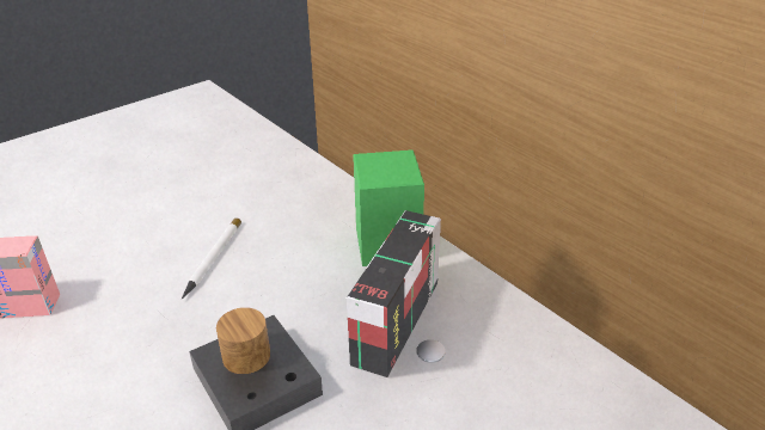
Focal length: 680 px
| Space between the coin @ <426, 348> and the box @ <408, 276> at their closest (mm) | 10 |
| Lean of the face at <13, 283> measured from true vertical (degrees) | 0 |
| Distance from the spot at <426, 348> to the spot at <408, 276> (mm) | 68 |
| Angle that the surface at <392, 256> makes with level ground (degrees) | 0 |
